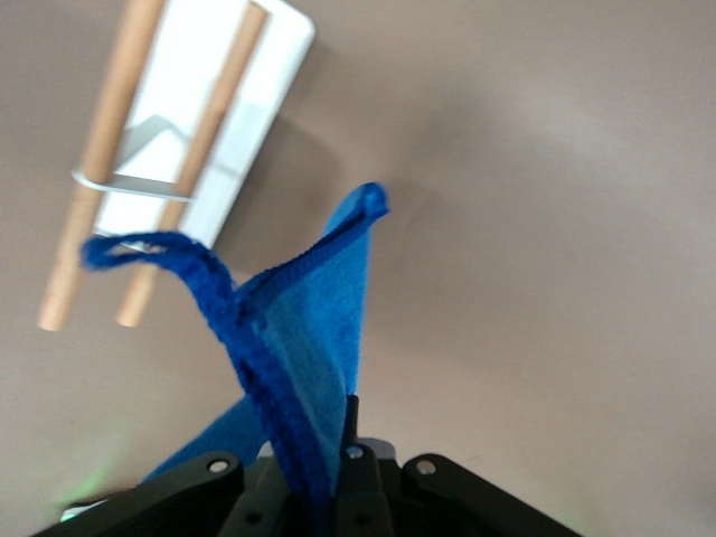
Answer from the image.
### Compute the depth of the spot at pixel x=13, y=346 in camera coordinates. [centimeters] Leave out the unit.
44.9

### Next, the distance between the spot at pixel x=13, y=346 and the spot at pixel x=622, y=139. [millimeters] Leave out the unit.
636

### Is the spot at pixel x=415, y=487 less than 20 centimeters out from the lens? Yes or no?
yes

